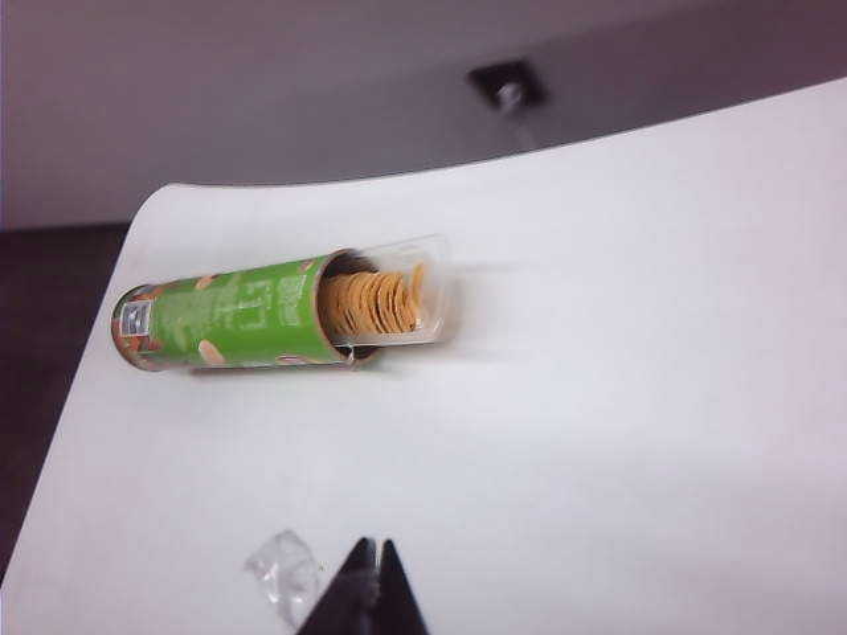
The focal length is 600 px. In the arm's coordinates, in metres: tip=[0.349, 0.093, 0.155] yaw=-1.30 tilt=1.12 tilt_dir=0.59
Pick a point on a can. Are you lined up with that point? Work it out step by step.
Can: pixel (245, 318)
Spot straight below the gripper: (683, 605)
Gap right in the picture ≈ -0.213 m
Gap up in the picture ≈ 0.155 m
Picture right, in the arm's axes = (cos(yaw), sin(yaw)) = (cos(-1.30), sin(-1.30)) = (0.267, -0.964)
Picture up, in the arm's axes = (-sin(yaw), cos(yaw)) = (0.964, 0.267)
Move = gap right · picture right + gap up · picture up = -0.213 · (0.267, -0.964) + 0.155 · (0.964, 0.267) = (0.093, 0.247) m
Goal = tip + move = (0.349, 0.093) + (0.093, 0.247) = (0.442, 0.340) m
Distance to move = √(0.093² + 0.247²) = 0.264 m
Lined up (within 0.02 m)? 0.264 ≥ 0.02, so no
